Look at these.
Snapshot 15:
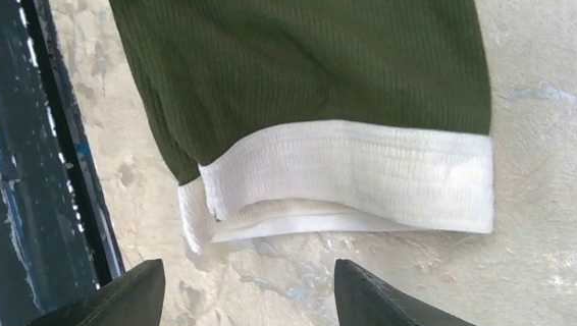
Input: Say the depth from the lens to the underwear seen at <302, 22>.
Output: 175 mm
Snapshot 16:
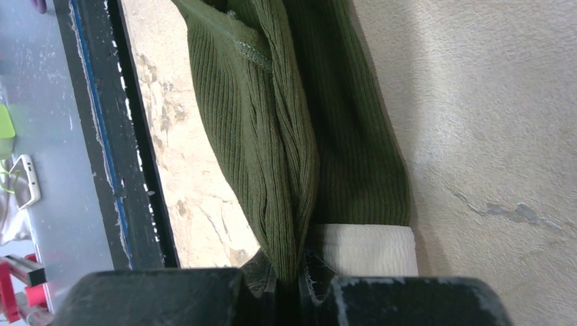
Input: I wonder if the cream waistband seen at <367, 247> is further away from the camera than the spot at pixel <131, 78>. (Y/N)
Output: N
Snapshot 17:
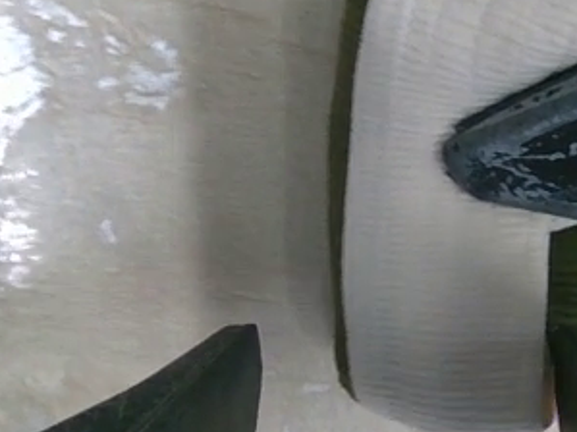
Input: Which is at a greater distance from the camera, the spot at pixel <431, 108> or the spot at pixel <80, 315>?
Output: the spot at pixel <80, 315>
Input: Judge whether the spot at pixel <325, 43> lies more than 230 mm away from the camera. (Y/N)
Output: N
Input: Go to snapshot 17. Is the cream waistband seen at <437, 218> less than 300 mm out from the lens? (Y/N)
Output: Y
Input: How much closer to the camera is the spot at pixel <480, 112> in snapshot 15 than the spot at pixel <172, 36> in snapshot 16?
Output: 31 mm
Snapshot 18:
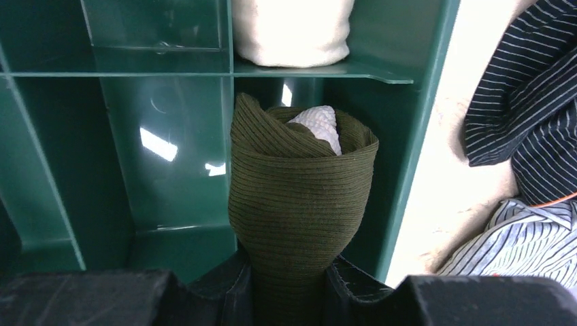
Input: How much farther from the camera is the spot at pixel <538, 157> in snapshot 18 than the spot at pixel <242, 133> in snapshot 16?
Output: 110 mm
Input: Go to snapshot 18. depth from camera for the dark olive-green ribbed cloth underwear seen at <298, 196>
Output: 90 mm
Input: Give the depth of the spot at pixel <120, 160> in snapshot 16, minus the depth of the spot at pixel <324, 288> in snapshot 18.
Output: 186 mm
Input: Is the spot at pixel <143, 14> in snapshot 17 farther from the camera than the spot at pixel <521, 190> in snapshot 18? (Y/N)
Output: N
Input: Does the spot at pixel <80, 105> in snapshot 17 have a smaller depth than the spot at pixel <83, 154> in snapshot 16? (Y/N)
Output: Y
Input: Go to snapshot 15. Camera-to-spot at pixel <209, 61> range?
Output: 163 mm
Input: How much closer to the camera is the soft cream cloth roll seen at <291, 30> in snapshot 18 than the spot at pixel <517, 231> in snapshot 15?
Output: 82 mm
